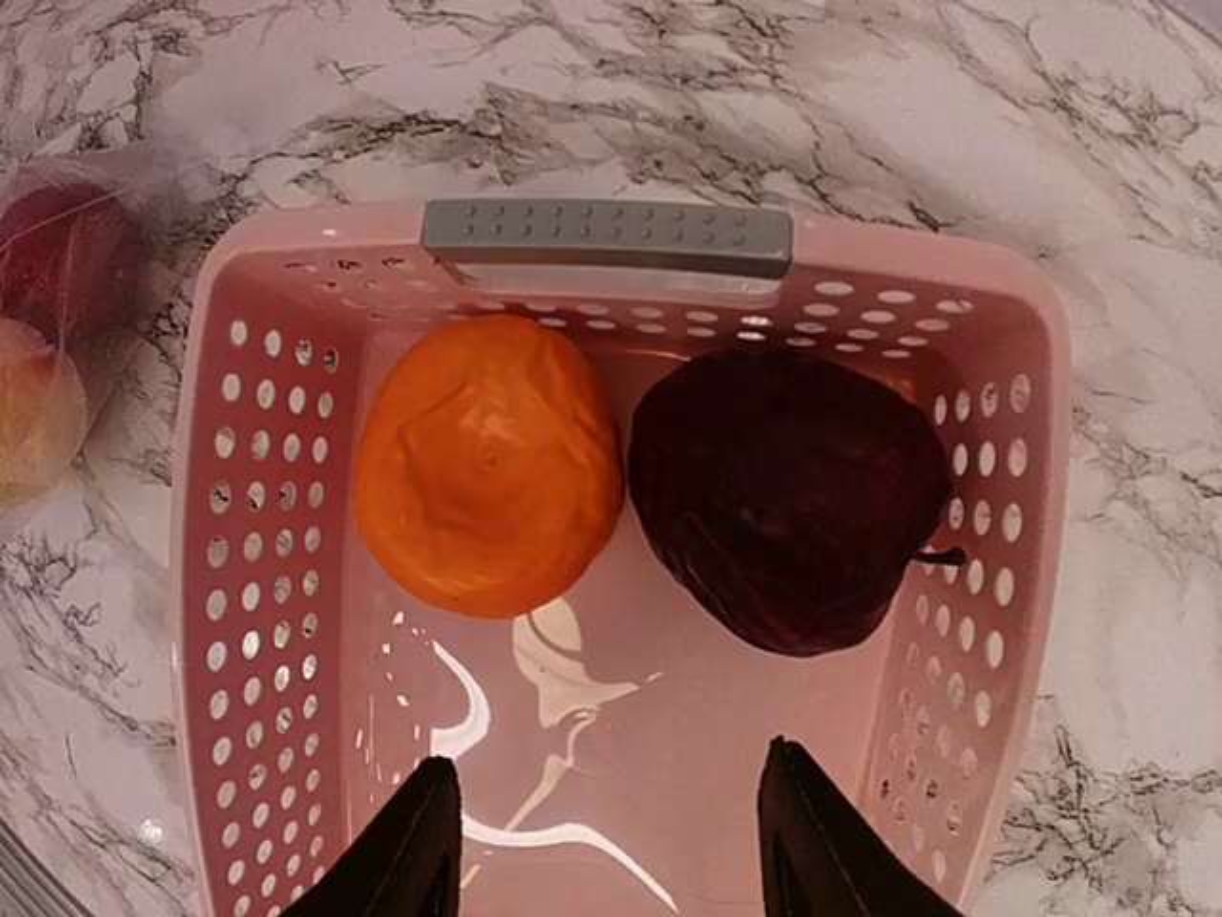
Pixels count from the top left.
If paper is unrolled rightward across the image from beyond both, which of the dark purple fruit near (791,482) or the grey handle near (600,234) vanishes under it second?
the dark purple fruit
Rotate this picture by 180°. Which side is the grey handle near (600,234) on relative to the dark purple fruit near (791,482), left or right?
right
If the image is read out row by row starting from the top, is the dark purple fruit near (791,482) reached before the grey handle near (600,234)?
no
